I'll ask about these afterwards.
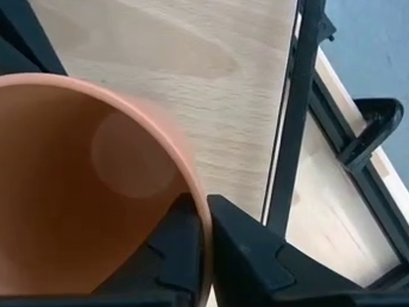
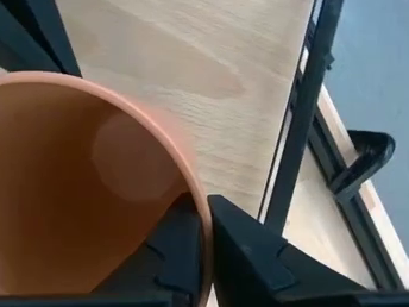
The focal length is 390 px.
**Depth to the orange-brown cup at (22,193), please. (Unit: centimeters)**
Around 13.7 cm

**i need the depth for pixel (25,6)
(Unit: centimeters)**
Around 12.5 cm

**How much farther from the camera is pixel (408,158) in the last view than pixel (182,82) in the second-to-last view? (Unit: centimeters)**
111.0 cm

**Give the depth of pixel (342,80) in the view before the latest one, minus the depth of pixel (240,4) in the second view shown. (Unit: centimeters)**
102.2 cm

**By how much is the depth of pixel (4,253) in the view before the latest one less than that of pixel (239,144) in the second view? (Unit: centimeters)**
11.4 cm

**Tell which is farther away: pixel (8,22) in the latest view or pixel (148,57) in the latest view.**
Pixel (148,57) in the latest view

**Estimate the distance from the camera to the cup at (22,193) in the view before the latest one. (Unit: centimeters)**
Around 13.5 cm

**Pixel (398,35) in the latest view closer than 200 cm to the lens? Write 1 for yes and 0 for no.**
1

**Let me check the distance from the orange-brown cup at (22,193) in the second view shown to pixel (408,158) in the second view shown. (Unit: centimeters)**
Around 141.0 cm

